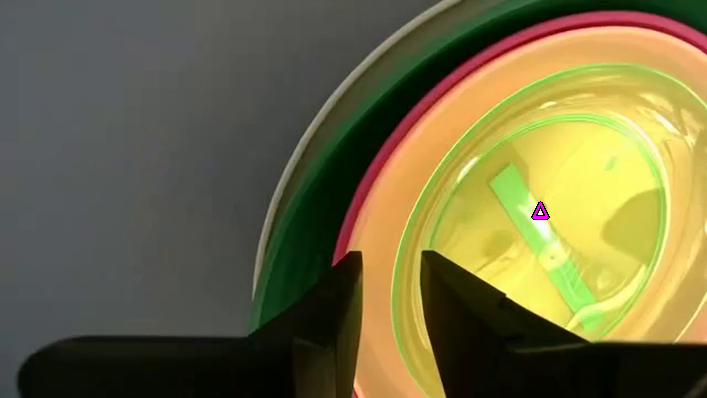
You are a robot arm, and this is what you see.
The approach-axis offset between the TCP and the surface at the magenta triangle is 0.044 meters.
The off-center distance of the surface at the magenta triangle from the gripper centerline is 0.068 meters to the right.
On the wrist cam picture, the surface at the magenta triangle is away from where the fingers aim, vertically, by 0.001 meters up.
